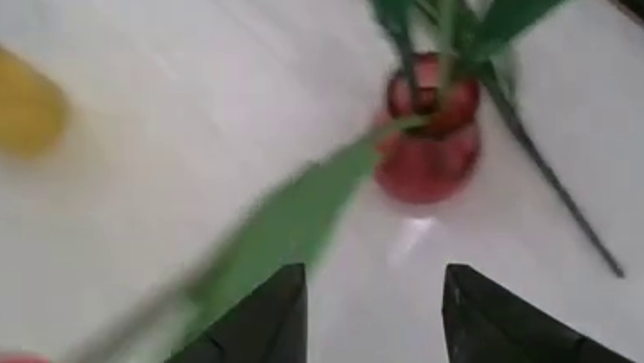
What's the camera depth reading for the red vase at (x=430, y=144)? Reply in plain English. Looks like 0.282 meters.
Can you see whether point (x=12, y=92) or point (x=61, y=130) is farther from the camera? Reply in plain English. I think point (x=61, y=130).
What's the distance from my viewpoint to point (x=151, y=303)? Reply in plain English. I'd estimate 0.347 meters.
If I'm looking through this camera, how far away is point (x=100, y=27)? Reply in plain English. 0.400 meters or so.
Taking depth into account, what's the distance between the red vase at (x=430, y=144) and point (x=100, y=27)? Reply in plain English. My estimate is 0.264 meters.
